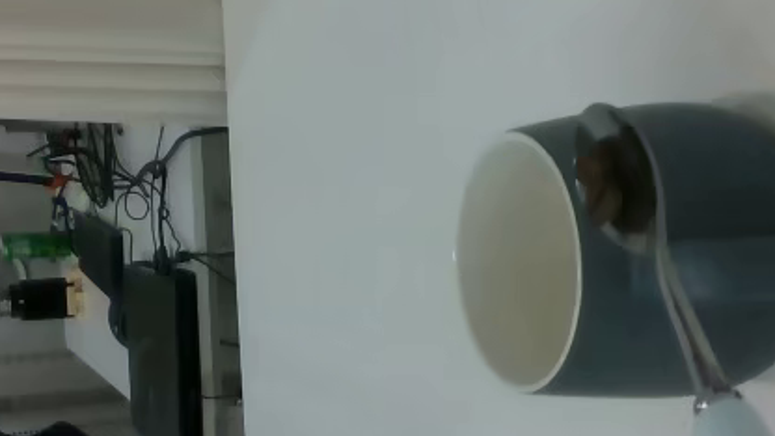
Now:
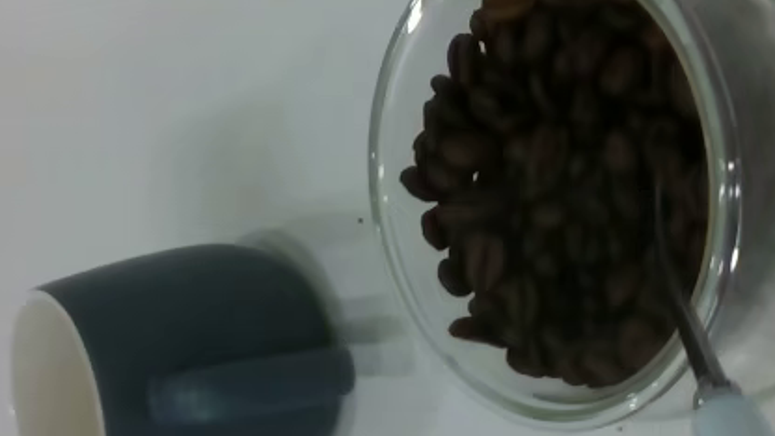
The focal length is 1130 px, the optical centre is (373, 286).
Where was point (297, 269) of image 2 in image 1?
out of view
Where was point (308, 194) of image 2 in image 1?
out of view
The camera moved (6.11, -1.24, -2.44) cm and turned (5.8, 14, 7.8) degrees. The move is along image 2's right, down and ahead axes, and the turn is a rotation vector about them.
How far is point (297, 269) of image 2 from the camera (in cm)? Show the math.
Match in image 1: out of view, so can't triangulate
Estimated depth: about 39.6 cm
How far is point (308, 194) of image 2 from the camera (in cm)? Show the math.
Match in image 1: out of view, so can't triangulate
Estimated depth: about 38.6 cm
